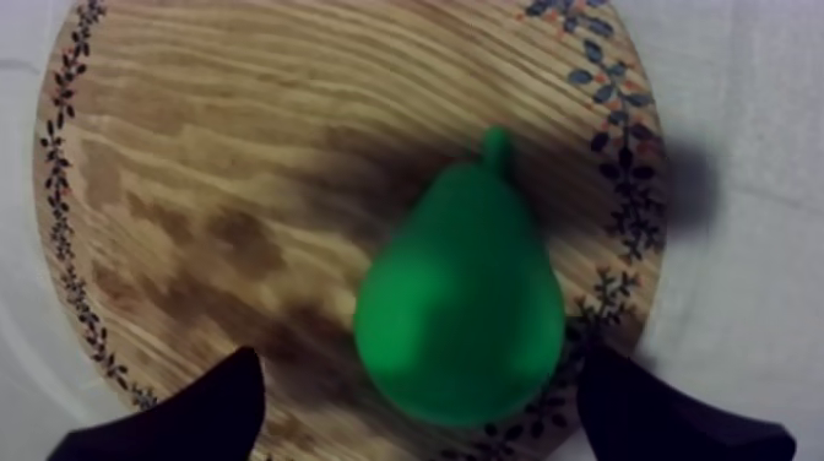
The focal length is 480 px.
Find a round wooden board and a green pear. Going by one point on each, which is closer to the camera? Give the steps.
Round wooden board: at (221, 184), depth ≈ 20.2 cm
Green pear: at (461, 307), depth ≈ 13.0 cm
Depths: 13.0 < 20.2
Closer: green pear
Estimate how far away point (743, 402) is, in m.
0.175
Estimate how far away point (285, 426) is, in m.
0.227
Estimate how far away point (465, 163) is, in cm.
16.5
